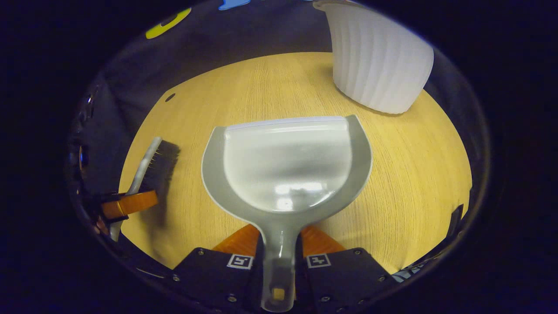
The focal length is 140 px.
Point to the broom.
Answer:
(152, 163)

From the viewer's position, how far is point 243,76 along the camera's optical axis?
302mm

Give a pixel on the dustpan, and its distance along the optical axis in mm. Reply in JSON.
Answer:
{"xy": [285, 161], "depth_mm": 173}

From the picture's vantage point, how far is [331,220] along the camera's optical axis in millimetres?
131

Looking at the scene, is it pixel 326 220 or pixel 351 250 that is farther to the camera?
pixel 326 220

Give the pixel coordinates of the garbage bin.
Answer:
(377, 56)

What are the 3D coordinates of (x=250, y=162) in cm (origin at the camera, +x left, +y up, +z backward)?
(3.8, -0.4, -17.9)

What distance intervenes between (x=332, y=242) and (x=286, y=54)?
0.567 m

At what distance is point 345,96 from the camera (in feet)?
0.695

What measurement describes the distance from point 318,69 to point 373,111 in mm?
194

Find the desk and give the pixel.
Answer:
[414,175]

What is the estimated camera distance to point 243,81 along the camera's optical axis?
0.931 feet

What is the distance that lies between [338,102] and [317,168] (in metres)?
0.144

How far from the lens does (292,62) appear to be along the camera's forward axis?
1.018 feet

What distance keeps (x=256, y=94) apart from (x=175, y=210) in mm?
279

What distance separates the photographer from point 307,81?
24.7 cm

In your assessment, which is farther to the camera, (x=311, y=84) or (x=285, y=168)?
(x=311, y=84)

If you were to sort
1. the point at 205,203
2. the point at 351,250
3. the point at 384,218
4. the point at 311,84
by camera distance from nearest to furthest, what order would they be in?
the point at 351,250 < the point at 384,218 < the point at 205,203 < the point at 311,84

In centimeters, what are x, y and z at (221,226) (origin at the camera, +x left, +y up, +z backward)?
(7.3, -9.4, -14.4)

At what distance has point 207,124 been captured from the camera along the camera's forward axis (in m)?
0.229

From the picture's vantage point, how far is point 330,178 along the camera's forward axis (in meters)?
0.157
